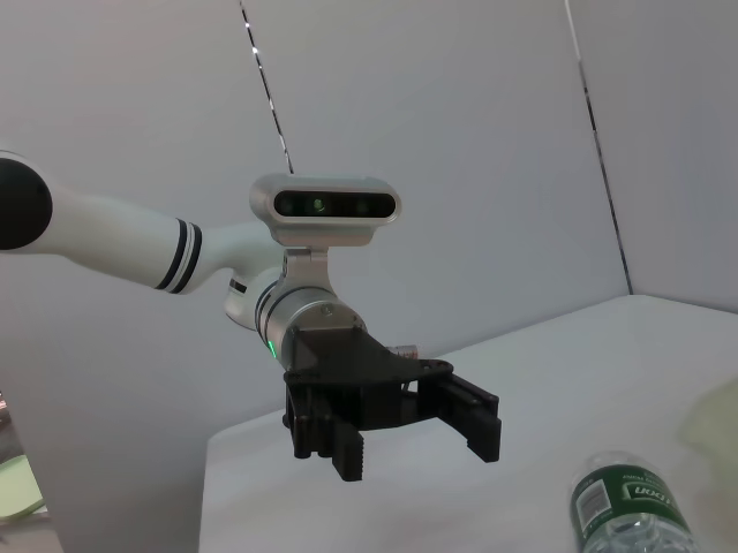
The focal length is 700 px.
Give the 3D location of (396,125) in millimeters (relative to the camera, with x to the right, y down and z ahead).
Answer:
(24, -193, 879)

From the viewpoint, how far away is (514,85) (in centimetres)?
89.6

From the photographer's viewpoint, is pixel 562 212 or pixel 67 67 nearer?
pixel 67 67

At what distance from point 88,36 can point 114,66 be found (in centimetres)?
4.2

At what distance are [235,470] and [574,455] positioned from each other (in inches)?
13.58

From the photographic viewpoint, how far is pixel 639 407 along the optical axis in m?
0.613

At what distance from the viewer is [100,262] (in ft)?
1.555

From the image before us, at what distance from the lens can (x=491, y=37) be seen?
881 millimetres

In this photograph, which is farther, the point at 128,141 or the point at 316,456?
the point at 128,141

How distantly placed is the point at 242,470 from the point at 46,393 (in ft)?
0.928

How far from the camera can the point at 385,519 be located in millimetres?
541

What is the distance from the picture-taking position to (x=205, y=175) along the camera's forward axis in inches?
33.38

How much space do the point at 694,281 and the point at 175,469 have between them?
2.210 feet

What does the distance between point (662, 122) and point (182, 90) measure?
555 millimetres

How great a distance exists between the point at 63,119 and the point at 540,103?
22.80 inches

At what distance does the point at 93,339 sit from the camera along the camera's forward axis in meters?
0.835

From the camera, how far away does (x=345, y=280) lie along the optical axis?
901 millimetres

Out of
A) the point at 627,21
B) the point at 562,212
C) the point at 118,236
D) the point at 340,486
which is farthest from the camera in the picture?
the point at 562,212

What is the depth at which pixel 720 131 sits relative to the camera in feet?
2.364

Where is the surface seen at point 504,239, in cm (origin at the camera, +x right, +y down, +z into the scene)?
(17.0, -5.2, 92.8)

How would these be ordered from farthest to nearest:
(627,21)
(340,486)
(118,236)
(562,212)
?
(562,212) → (627,21) → (340,486) → (118,236)

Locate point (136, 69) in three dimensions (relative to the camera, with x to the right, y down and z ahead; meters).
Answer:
(-0.278, -0.242, 0.815)

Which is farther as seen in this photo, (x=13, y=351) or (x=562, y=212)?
(x=562, y=212)
